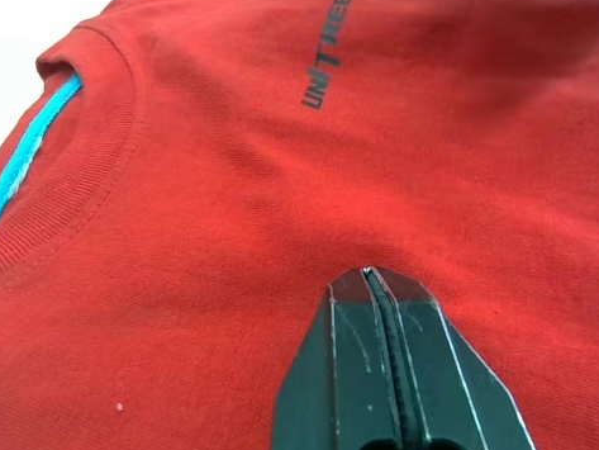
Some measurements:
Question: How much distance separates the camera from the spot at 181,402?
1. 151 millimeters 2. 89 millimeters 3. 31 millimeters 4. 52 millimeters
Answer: 2

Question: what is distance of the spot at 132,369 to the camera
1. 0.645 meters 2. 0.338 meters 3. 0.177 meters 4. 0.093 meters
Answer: 4

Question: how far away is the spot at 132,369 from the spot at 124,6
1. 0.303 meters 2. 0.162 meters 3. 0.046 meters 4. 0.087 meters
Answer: 2

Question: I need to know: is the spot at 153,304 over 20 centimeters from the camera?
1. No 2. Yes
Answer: 1

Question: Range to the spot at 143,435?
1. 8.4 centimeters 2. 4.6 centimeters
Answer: 1

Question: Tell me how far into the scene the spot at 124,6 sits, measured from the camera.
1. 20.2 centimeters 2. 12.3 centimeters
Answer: 1

